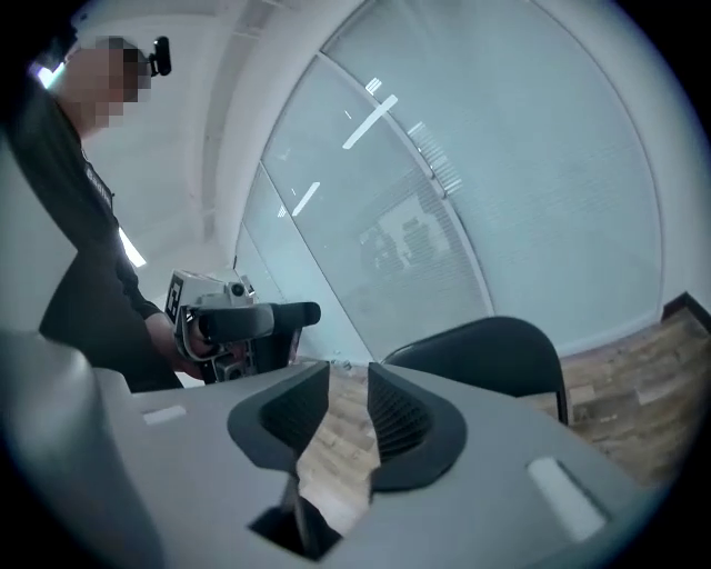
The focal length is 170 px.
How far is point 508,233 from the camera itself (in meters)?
0.596

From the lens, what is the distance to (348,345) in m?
1.765

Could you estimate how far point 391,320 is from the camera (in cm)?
124.5

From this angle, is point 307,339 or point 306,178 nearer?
point 306,178

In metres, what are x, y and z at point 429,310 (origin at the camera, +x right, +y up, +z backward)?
(0.471, -0.182, -1.019)

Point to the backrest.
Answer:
(478, 343)

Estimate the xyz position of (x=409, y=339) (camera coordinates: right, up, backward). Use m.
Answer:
(0.408, -0.438, -1.214)

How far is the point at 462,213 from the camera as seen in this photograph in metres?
0.692

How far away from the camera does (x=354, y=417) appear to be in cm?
114.1

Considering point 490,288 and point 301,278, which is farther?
point 301,278

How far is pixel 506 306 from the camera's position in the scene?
70.3 cm

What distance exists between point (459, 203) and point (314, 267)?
4.127ft

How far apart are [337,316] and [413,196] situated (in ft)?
4.189

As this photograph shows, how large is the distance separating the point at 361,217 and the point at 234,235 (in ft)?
7.954

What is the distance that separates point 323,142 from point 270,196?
872 mm

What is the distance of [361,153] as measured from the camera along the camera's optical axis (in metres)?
0.843

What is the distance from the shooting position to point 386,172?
0.822 meters

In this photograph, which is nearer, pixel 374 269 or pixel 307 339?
pixel 374 269
